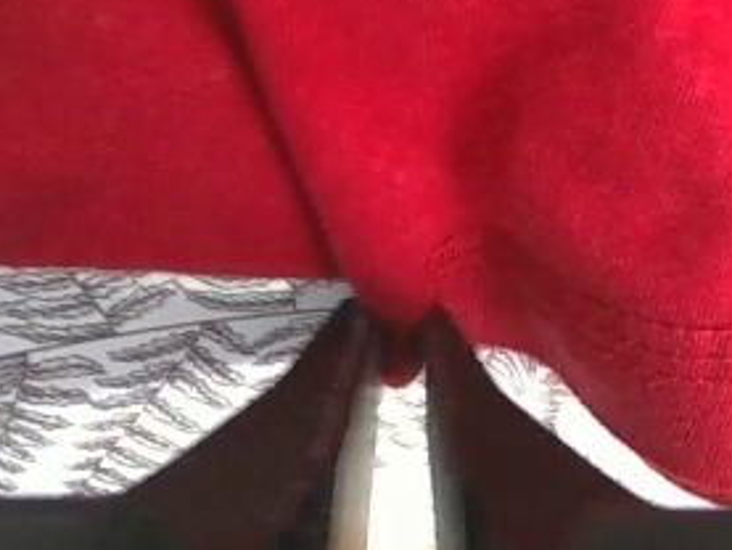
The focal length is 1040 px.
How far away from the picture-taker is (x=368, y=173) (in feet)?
0.42

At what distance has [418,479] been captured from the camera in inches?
7.09

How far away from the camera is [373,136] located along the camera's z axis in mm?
124

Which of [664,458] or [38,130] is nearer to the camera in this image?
[38,130]

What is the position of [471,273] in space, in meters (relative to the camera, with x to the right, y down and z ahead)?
(0.015, 0.000, 0.143)

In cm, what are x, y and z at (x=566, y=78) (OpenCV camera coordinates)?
(2.3, -2.2, 11.4)

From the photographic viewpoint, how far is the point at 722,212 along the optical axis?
4.61 inches

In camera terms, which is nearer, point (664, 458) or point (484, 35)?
point (484, 35)

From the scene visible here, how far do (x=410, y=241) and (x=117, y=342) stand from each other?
0.135 ft

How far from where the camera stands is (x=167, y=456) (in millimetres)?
156

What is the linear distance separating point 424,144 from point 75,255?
1.75 inches

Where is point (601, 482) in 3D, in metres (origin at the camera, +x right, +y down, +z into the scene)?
(0.019, 0.017, 0.086)

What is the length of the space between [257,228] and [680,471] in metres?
0.06

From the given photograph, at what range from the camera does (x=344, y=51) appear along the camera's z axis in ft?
0.38

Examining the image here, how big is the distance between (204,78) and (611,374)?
0.06 m

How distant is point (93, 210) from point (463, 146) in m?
0.04

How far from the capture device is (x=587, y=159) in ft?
0.39

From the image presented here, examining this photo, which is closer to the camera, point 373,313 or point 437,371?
point 437,371

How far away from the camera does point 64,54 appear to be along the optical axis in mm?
109

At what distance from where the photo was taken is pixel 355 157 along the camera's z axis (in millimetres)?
125

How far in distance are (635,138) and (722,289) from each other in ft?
0.07
